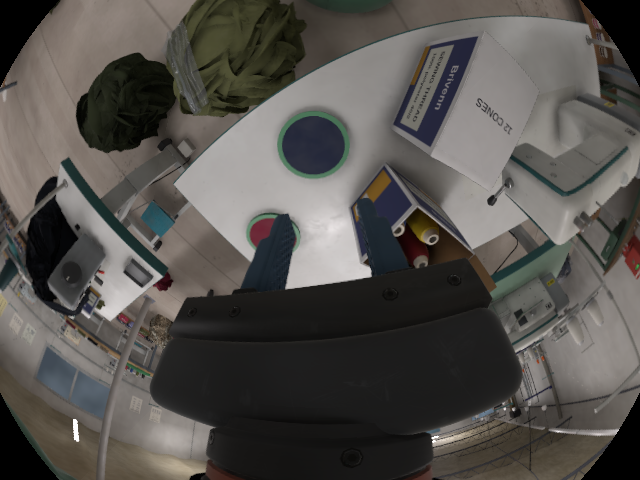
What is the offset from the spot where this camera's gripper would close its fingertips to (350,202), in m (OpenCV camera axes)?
(0.056, -0.057, 0.254)

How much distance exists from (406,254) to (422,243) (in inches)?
1.45

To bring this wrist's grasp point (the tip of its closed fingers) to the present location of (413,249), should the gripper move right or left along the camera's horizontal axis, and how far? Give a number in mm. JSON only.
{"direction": "right", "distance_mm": 165}

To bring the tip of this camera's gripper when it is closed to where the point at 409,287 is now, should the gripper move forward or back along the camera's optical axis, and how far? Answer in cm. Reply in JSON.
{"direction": "back", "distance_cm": 9.4}

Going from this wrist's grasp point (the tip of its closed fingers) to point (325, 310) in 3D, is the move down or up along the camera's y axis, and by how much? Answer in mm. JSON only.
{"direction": "down", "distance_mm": 36}

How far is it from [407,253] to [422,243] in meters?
0.034

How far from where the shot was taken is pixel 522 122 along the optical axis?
14.9 centimetres

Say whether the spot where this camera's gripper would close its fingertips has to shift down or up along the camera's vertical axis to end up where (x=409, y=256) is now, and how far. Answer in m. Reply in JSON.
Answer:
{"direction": "down", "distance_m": 0.046}

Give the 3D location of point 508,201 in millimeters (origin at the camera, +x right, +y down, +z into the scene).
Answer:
(482, -98, 390)

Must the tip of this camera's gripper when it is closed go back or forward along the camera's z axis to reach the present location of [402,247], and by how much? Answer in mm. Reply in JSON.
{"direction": "forward", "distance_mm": 239}

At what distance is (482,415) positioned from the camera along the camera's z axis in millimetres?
7143

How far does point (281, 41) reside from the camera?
1.614ft

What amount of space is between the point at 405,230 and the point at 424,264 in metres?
0.078

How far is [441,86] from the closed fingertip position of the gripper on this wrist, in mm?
217

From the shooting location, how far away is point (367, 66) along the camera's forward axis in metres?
0.244

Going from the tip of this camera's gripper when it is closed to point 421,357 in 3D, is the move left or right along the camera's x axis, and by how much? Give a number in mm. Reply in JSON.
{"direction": "right", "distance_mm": 20}

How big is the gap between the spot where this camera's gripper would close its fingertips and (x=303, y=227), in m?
0.295

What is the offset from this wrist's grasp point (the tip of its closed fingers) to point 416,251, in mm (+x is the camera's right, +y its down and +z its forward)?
(168, 36, 201)

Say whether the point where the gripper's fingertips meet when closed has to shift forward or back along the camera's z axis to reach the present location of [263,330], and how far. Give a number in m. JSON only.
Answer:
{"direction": "back", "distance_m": 0.095}

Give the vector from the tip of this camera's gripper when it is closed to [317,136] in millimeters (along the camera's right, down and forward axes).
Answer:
(-7, -151, 164)
